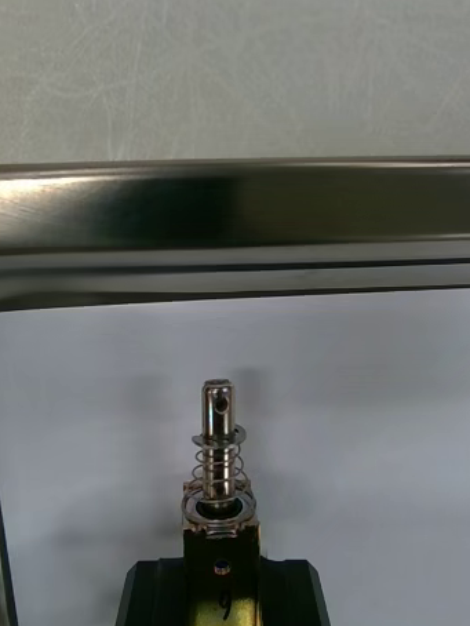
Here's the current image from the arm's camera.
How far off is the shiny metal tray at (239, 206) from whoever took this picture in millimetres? Approximately 74 millimeters
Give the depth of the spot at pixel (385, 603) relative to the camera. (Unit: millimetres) Approximately 128 millimeters
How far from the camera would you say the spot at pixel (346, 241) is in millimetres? Approximately 78 millimeters
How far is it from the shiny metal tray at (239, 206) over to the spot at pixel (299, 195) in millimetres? Approximately 8 millimeters
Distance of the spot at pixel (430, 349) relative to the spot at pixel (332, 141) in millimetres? Approximately 48 millimeters
